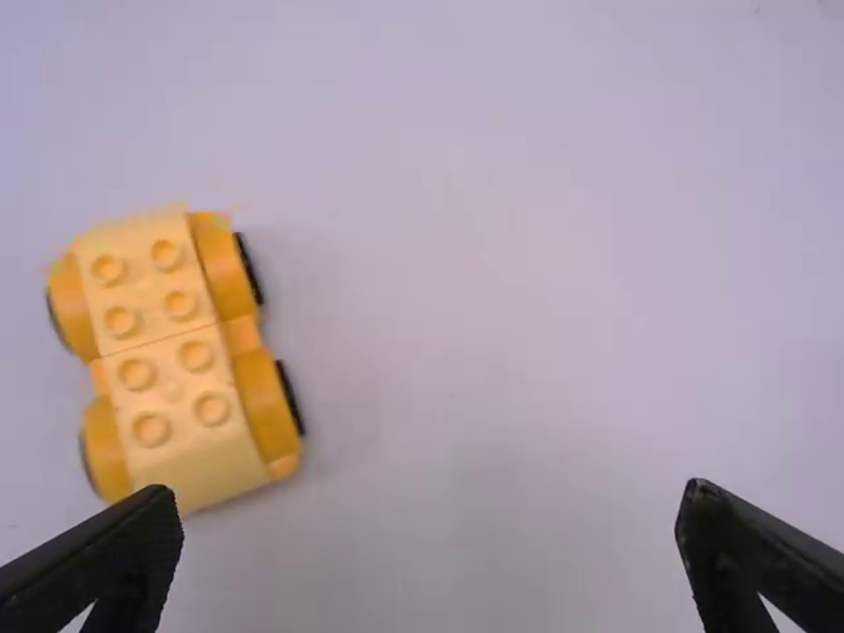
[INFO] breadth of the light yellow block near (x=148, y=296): 32 mm
